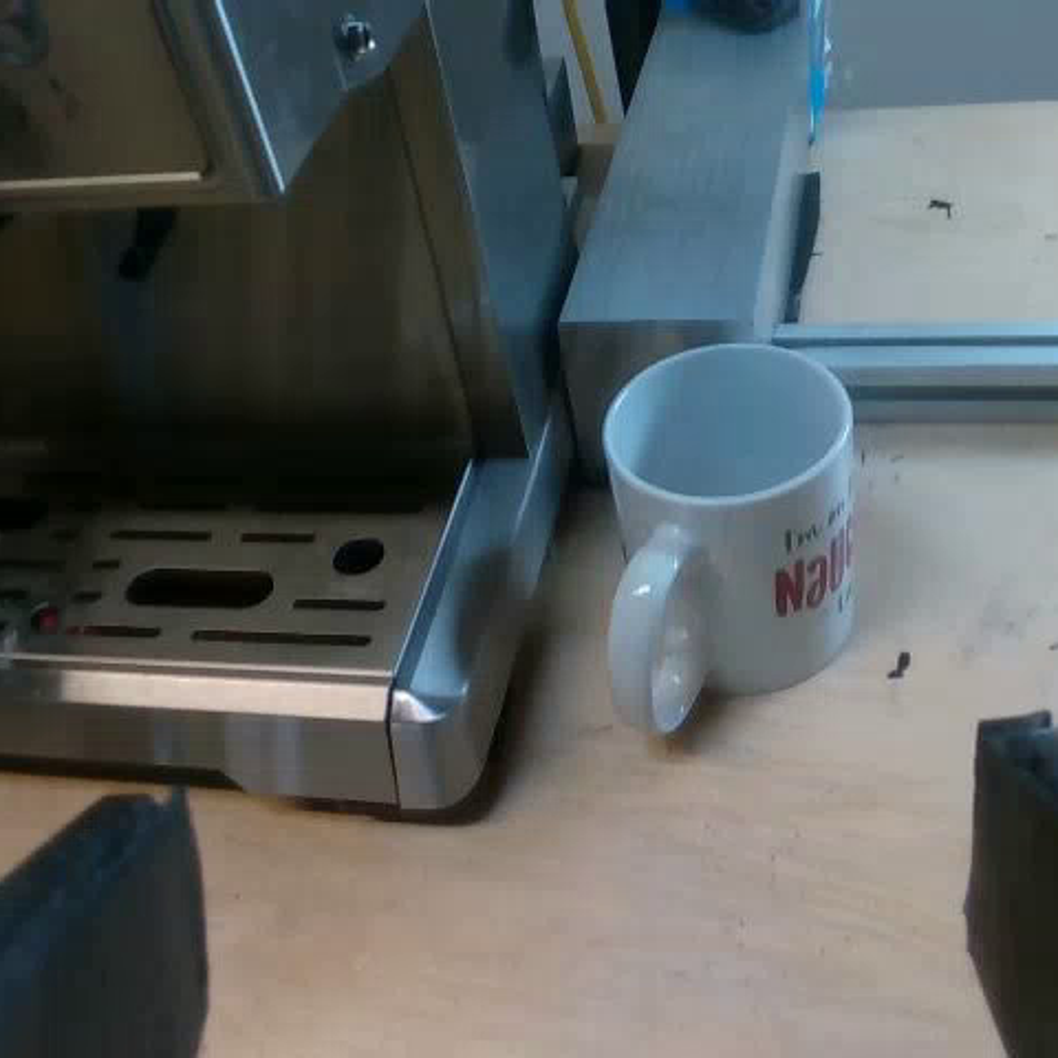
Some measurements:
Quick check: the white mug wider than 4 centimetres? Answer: Yes
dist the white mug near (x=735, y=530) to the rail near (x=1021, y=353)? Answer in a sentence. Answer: The distance from the white mug to the rail is 19.1 centimetres.
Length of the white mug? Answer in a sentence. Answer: At full length, the white mug measures close to 12.2 centimetres.
